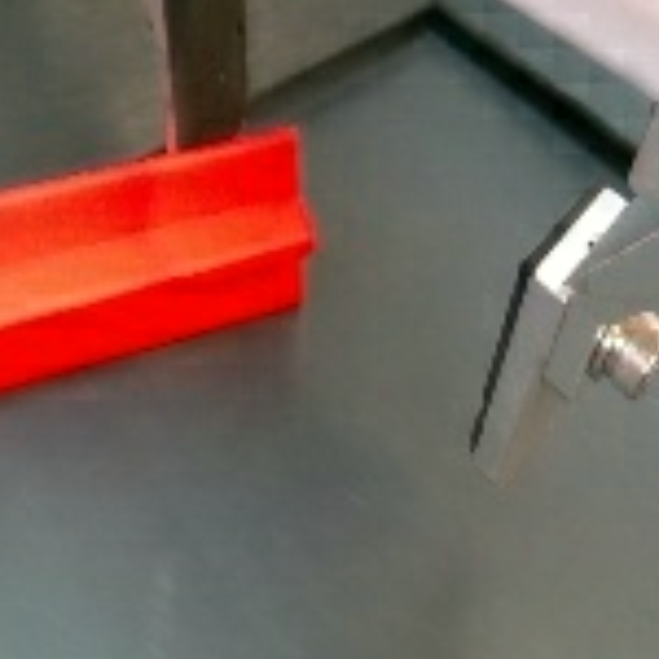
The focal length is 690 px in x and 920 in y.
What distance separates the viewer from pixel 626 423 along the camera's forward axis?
0.17 meters

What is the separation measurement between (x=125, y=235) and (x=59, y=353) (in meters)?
0.03

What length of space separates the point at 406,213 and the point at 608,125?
0.07m

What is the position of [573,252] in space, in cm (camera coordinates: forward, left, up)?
(10.7, -3.7, 0.9)

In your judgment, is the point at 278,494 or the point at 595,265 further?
the point at 278,494

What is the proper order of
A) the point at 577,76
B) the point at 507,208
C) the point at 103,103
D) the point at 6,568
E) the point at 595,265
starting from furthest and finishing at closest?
the point at 577,76, the point at 507,208, the point at 103,103, the point at 6,568, the point at 595,265

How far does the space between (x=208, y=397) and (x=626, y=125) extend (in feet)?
0.49

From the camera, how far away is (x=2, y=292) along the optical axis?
0.15 meters

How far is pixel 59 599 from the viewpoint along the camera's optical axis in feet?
0.43

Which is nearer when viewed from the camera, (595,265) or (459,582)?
(595,265)

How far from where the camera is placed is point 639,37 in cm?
6.8

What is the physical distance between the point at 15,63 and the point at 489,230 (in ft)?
0.45

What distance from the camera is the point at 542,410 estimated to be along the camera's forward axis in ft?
0.39

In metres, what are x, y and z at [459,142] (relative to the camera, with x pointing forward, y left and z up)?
(0.230, -0.042, 0.045)

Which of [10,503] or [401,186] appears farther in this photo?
[401,186]

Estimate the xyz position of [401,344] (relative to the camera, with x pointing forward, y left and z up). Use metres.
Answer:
(0.179, -0.018, -0.003)

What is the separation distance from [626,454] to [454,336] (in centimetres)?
4.6

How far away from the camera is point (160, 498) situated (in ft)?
0.48

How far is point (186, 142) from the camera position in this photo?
163 mm

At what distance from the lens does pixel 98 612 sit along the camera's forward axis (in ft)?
0.43

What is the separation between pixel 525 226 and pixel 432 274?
0.114ft

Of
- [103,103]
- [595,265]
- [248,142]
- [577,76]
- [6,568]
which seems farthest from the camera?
[577,76]

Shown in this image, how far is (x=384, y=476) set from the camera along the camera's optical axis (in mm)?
156
